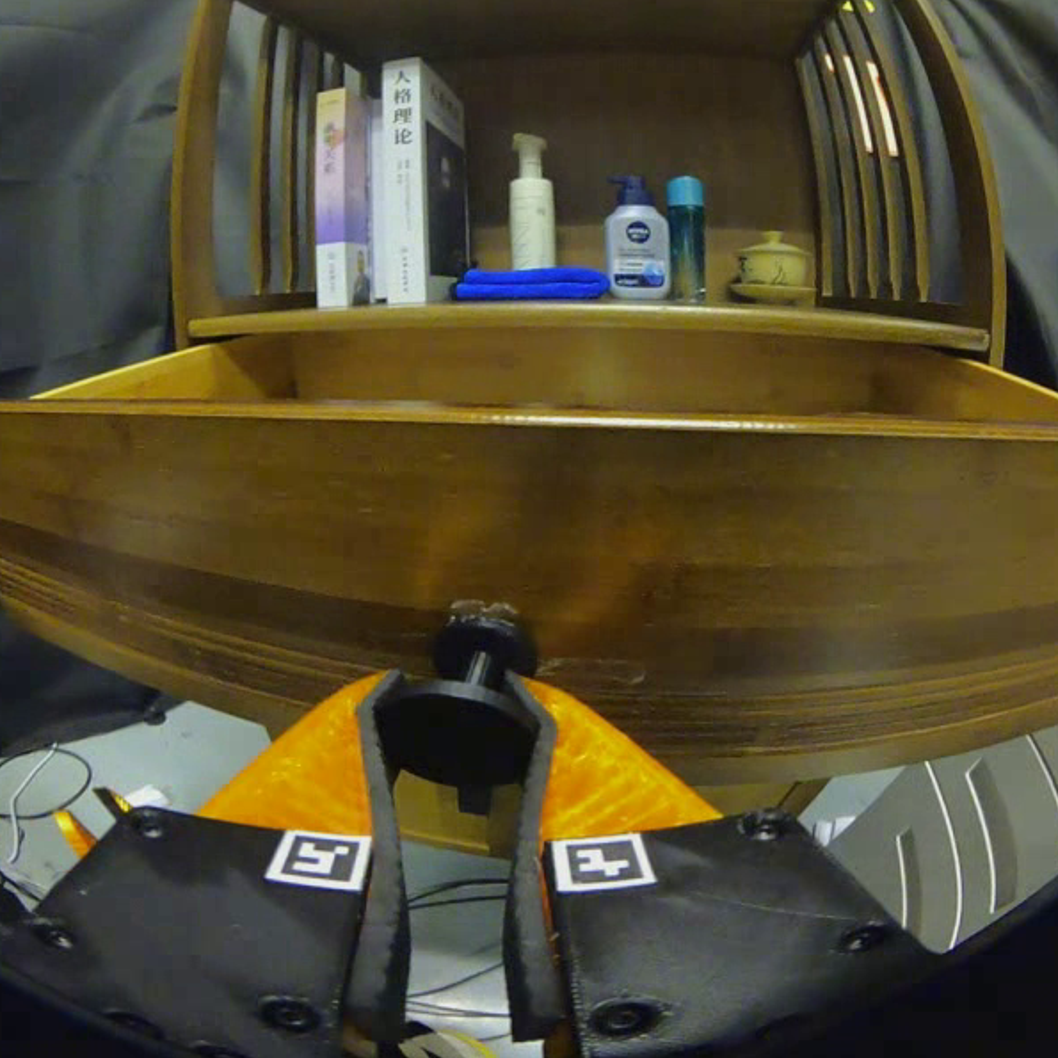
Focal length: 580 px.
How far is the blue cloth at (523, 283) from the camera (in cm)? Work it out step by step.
Real size: about 13.5 cm
Edges: (456, 283), (610, 283)
Size in the image = 610 - 456 = 154 px
Distance = focal length * real size / size in the image = 580 * 13.5 / 154 = 50.8 cm
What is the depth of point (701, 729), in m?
0.150
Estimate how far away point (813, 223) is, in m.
0.531
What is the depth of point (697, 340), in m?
0.360
